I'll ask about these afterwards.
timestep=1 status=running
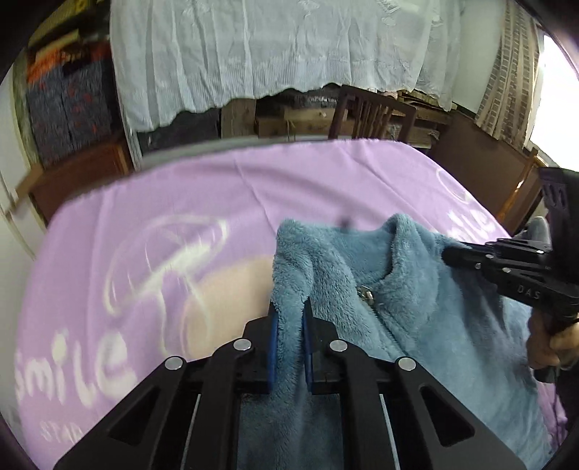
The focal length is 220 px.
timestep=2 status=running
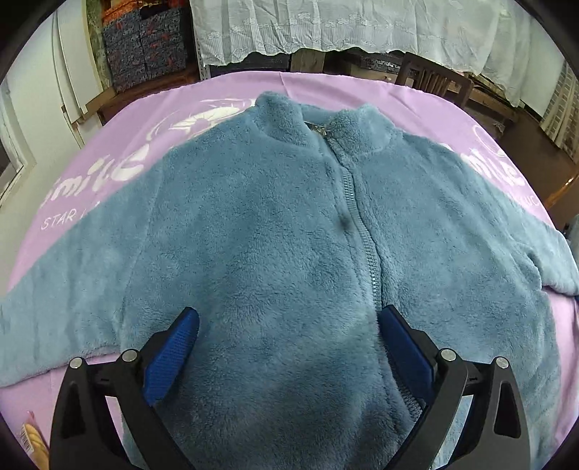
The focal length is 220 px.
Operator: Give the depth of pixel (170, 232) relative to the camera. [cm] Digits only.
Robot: 11.9
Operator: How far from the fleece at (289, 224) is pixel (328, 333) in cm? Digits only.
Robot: 6.1
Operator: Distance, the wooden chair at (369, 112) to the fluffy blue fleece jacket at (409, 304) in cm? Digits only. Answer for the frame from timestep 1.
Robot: 87.0
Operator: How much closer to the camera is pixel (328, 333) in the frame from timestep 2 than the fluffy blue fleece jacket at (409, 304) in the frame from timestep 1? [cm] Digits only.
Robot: 3.8
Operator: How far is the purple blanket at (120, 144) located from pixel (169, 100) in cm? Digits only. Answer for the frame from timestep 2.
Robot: 15.4
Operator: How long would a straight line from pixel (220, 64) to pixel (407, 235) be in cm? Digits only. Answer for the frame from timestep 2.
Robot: 103.3
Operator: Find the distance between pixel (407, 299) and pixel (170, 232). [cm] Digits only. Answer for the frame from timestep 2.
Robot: 13.8
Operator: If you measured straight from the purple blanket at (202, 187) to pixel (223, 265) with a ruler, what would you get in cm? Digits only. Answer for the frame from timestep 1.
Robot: 14.1
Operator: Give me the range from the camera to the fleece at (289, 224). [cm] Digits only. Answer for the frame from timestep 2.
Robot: 12.1
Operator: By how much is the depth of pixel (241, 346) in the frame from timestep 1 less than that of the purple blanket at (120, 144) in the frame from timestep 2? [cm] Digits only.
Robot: 15.6
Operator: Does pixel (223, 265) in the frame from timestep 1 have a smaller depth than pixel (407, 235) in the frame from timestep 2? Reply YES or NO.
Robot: NO.
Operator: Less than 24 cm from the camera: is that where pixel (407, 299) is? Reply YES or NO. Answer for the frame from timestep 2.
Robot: YES.
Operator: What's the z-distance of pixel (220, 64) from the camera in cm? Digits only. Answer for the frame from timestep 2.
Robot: 68.7
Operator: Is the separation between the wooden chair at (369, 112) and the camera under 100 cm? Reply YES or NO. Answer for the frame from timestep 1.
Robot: YES.
